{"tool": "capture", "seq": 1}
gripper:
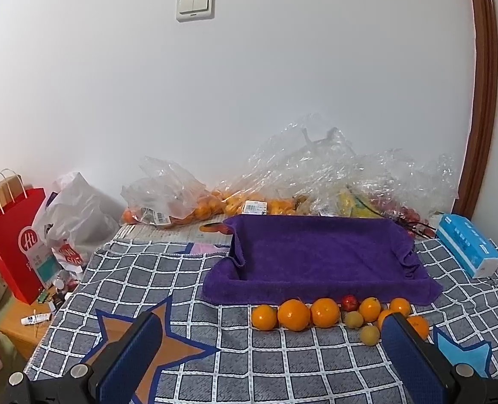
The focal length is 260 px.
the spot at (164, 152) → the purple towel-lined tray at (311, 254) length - 43.4 centimeters
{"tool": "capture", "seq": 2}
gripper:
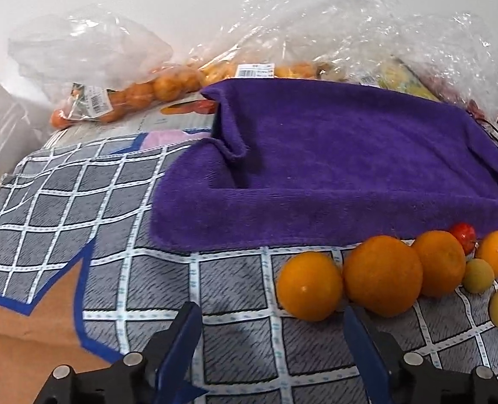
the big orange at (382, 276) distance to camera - 10.6 centimeters
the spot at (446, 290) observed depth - 11.4 centimeters
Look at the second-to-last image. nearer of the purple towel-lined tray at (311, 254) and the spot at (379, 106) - the purple towel-lined tray at (311, 254)
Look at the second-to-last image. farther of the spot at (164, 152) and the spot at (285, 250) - the spot at (164, 152)
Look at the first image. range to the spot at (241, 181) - 59.7 centimeters
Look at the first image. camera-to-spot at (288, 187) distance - 59.4 centimeters
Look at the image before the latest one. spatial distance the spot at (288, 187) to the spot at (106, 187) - 50.2 centimeters
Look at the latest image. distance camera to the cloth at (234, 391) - 9.6 centimeters
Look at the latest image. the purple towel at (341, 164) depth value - 21.3 centimeters
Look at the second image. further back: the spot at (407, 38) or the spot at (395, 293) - the spot at (407, 38)
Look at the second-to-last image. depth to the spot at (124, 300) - 36.1 centimeters
